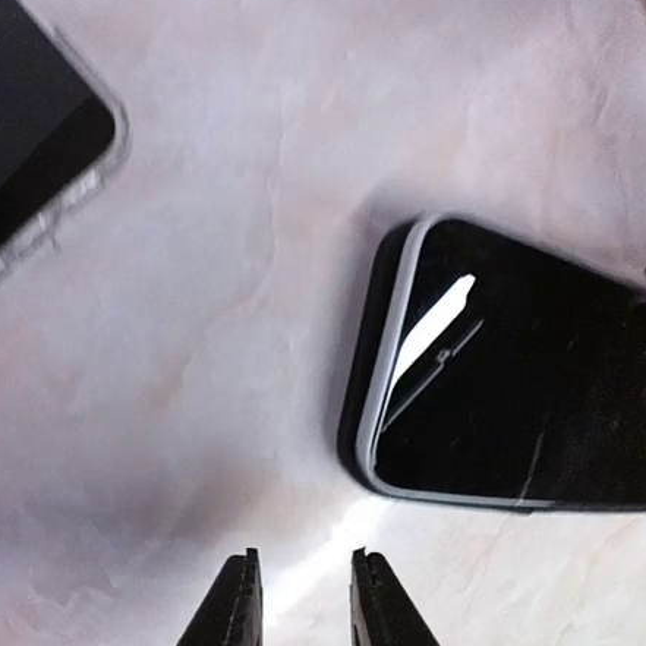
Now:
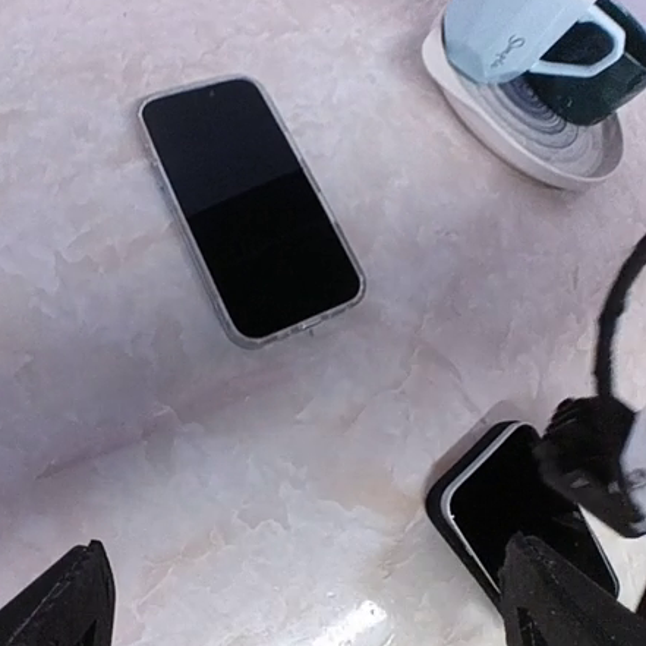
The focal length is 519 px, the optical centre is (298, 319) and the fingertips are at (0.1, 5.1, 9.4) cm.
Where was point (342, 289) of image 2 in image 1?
[79, 147]
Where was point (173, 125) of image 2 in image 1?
out of view
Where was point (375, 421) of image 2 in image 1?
[219, 375]
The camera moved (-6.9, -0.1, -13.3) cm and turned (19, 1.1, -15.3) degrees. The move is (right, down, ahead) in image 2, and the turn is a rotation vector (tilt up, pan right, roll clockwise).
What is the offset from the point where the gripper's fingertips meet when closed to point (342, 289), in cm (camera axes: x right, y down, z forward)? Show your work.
Same point in image 1: (79, 147)
Lens distortion: noticeable, but triangulation still works here
Corrected for the turn = (79, 147) rotated by (-19, -1.1, 15.3) degrees = (110, 273)
Disparity in x = 110 - 342 = -232 px
Pixels from centre = 110 - 298 = -188 px
Depth = (focal length * move right - pixels from centre * move ahead) / disparity = (519 * (-6.9) - (-188) * (-13.3)) / (-232) = (-3581.1 - 2500.4) / (-232) = -6081.5 / (-232) = 26.2 cm
Right of the camera = (x - centre x) * depth / focal length = (342 - 298) * 26.2 / 519 = 2.2 cm
Down from the camera = (y - centre y) * depth / focal length = (289 - 319) * 26.2 / 519 = -1.5 cm
Offset = (right, down, depth) - fingertips = (2.2, -1.5, 26.2) - (0.1, 5.1, 9.4) = (2.1, -6.6, 16.8) cm
If I closed now, would that point be between the fingertips? no
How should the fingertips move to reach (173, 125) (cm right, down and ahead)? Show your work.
Same point in image 1: out of view, so can't triangulate
Depth ~ 26.0 cm
Right of the camera ~ -6.7 cm
Down from the camera ~ -10.4 cm
Offset = (right, down, depth) - fingertips = (-6.7, -10.4, 26.0) - (0.1, 5.1, 9.4) = (-6.8, -15.5, 16.6) cm
If I closed now, would that point be between the fingertips? no
